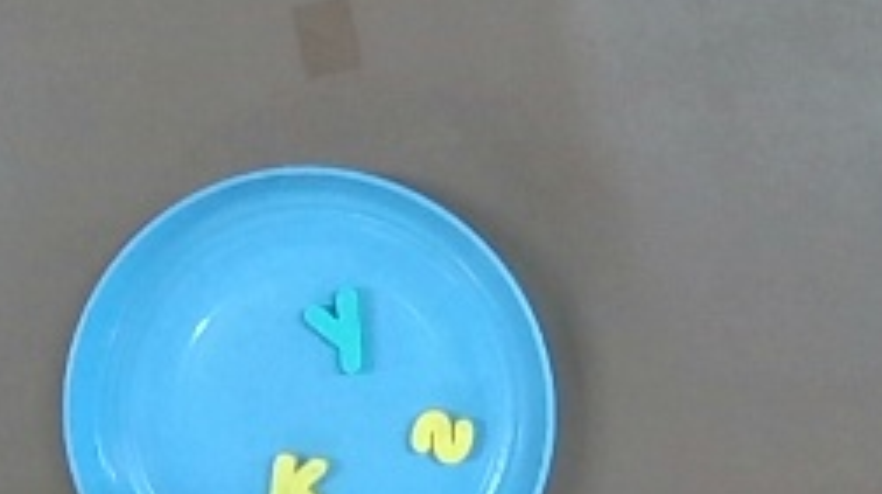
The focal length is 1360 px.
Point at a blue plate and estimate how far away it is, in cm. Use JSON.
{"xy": [302, 317], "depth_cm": 55.8}
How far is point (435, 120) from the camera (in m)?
0.554
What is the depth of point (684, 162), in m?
0.552
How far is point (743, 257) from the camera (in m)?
0.555
